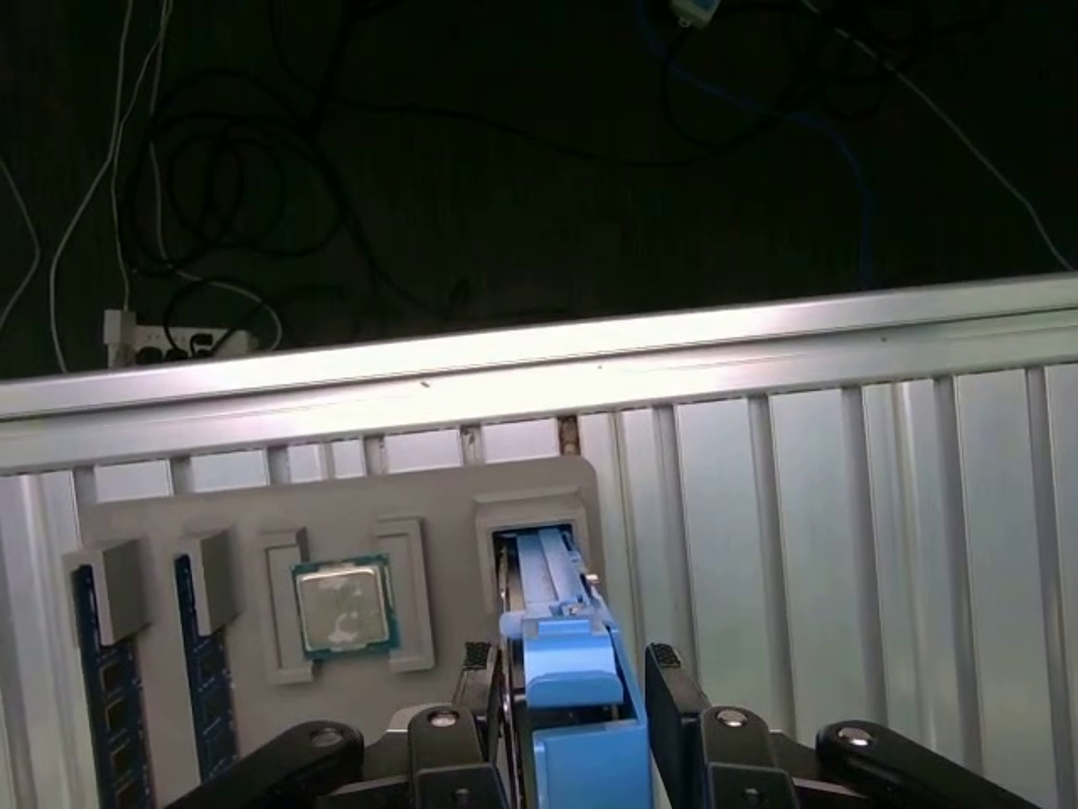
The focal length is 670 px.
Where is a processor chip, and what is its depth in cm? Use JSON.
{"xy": [346, 605], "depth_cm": 25.3}
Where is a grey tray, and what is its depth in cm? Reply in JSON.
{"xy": [253, 506], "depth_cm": 26.3}
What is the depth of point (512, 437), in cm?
27.4
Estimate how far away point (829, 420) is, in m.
0.28
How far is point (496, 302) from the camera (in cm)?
109.5
